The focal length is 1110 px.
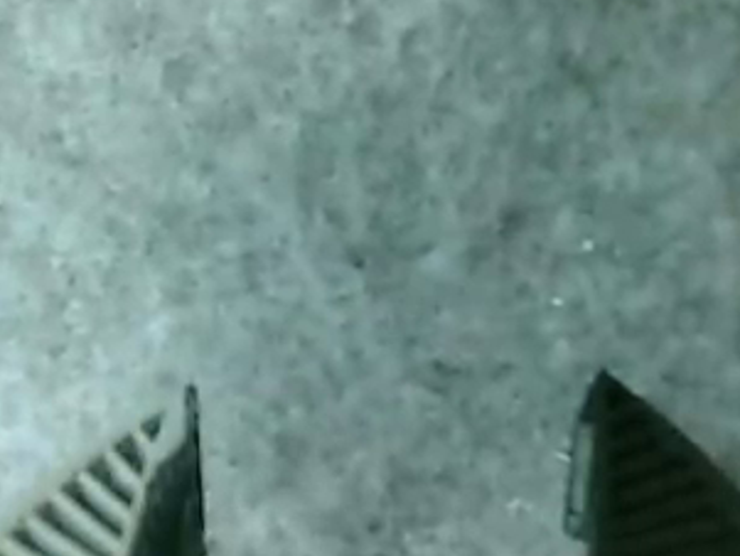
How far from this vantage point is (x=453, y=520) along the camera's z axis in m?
0.137

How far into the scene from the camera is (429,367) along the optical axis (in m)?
0.134

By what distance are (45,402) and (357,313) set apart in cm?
3.9

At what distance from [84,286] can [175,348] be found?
13 mm

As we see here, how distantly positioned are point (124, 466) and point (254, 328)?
0.091 feet

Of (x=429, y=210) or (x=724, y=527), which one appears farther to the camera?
(x=429, y=210)

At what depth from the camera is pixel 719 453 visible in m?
0.137

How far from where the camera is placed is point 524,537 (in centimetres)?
13.7

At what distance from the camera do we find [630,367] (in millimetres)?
134

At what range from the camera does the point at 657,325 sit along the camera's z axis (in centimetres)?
13.4

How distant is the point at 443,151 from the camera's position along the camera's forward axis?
0.130 metres

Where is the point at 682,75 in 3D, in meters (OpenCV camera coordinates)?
(0.036, -0.023, 0.129)

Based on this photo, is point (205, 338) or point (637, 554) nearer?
point (637, 554)

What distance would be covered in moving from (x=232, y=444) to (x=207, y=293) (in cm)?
1.9

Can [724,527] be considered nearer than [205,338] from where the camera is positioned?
Yes

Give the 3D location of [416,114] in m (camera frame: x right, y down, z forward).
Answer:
(0.005, -0.019, 0.129)

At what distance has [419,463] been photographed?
0.444 feet

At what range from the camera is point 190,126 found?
128 mm

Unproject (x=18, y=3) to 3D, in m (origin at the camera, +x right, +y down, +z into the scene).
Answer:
(-0.041, -0.032, 0.126)
